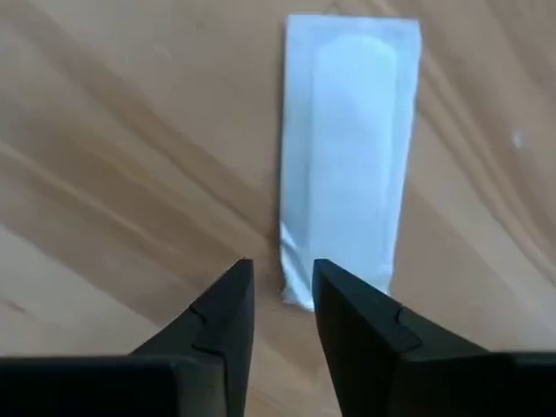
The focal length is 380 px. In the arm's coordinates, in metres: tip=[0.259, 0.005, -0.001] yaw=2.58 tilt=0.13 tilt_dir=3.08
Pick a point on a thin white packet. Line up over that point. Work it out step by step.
Thin white packet: pixel (352, 58)
Spot straight below the gripper: (281, 254)
Gap right in the picture ≈ 0.018 m
Gap up in the picture ≈ 0.059 m
Picture right, in the arm's axes = (cos(yaw), sin(yaw)) = (cos(2.58), sin(2.58)) = (-0.846, 0.533)
Picture up, in the arm's axes = (-sin(yaw), cos(yaw)) = (-0.533, -0.846)
Move = gap right × picture right + gap up × picture up = 0.018 × (-0.846, 0.533) + 0.059 × (-0.533, -0.846) = (-0.047, -0.040) m
Goal = tip + move = (0.259, 0.005) + (-0.047, -0.040) = (0.212, -0.035) m
Distance to move = √((-0.047)² + (-0.040)²) = 0.062 m
Lined up to begin with (within 0.02 m)? 0.062 ≥ 0.02, so no
